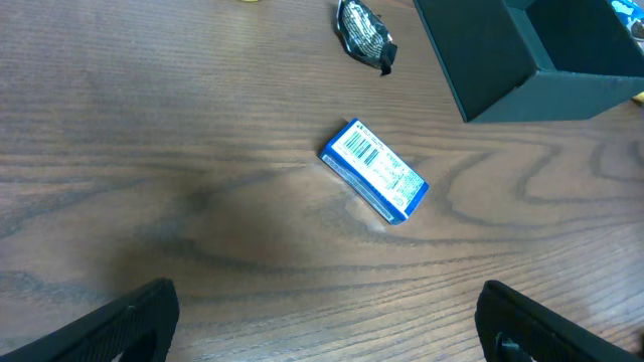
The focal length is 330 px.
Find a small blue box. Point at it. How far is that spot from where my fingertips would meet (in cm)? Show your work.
Where the fingertips would meet: pixel (321, 297), depth ≈ 9.5 cm
Small blue box: pixel (365, 162), depth ≈ 23.0 cm
Ahead = object depth − fingertip depth = 23.0 − 9.5 = 13.5 cm
Right of the fingertips ≈ 3.0 cm
Down from the fingertips ≈ -4.7 cm
Straight-line distance = √(ahead² + right² + down²) = √(13.5² + 3.0² + (-4.7)²) = 14.6 cm
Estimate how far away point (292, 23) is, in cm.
28.8
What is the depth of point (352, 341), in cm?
20.3
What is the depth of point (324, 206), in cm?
23.1
